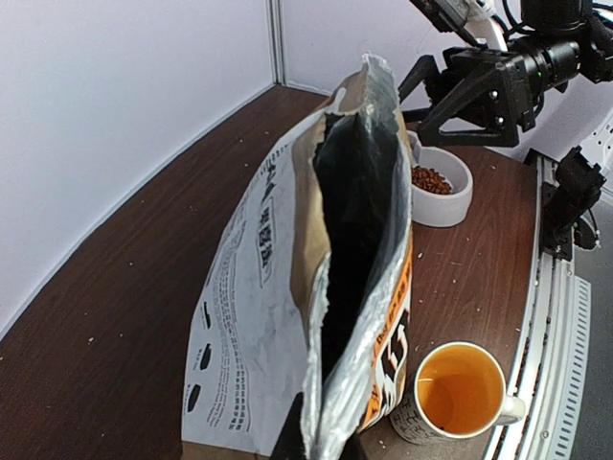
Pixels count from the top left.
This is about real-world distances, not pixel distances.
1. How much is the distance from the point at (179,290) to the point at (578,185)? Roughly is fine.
Somewhere around 0.64 m.
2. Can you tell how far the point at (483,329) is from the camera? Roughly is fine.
The depth is 0.39 m.
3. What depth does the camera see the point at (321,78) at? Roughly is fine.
About 0.81 m.
